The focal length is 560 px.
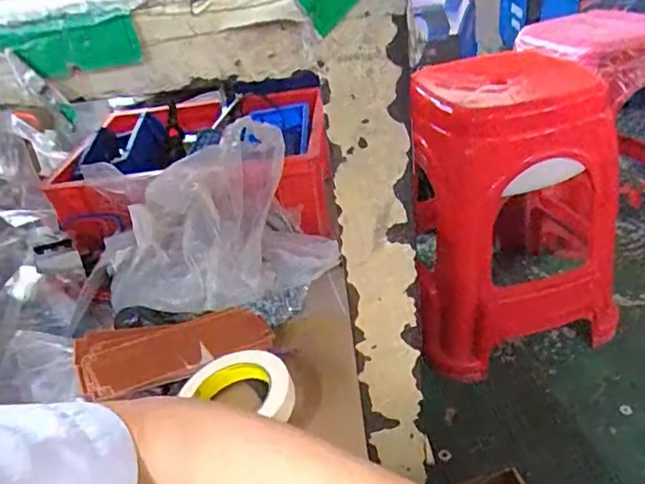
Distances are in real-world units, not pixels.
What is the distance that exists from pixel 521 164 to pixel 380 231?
63.8 cm

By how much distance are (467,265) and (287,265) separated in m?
0.40

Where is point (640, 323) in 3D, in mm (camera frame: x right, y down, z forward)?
(616, 158, 1089)

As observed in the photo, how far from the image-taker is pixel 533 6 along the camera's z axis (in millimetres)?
2279

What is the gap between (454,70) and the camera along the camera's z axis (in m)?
1.04

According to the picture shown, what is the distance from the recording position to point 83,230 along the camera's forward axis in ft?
2.66

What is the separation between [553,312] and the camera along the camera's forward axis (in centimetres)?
98.5

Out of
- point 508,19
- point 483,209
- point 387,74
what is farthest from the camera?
point 508,19

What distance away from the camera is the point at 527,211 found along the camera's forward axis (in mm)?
1230

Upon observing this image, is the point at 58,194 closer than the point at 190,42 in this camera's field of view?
No

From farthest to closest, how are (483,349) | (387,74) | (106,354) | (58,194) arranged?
(483,349) > (58,194) > (106,354) > (387,74)

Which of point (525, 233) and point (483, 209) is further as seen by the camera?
point (525, 233)

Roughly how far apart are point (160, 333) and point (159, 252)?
4.54 inches

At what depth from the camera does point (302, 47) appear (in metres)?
0.25

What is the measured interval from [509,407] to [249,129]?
670 mm

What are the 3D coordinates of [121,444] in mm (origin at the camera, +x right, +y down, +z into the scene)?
(-99, 100, 278)

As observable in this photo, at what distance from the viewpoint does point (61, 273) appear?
0.76 metres

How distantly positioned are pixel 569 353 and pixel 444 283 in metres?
0.29

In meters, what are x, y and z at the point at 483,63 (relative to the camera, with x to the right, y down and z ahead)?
(0.307, -0.340, 1.072)

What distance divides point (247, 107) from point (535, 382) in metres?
0.70

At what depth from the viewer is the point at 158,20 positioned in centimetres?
24.6

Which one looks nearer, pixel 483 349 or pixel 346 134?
pixel 346 134

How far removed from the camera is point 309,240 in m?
0.71
